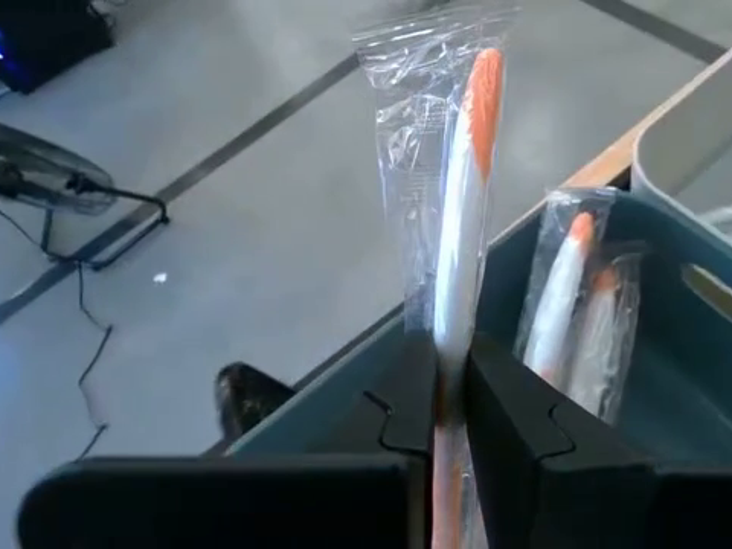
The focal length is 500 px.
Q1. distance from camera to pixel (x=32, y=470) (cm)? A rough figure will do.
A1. Approximately 130 cm.

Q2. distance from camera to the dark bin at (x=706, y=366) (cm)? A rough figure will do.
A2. Approximately 19 cm.

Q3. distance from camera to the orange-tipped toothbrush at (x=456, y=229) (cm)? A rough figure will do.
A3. Approximately 11 cm.

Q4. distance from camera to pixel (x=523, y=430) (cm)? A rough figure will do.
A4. Approximately 6 cm.

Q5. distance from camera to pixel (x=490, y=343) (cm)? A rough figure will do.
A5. Approximately 10 cm.

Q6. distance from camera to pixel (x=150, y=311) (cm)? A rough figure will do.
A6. Approximately 144 cm.

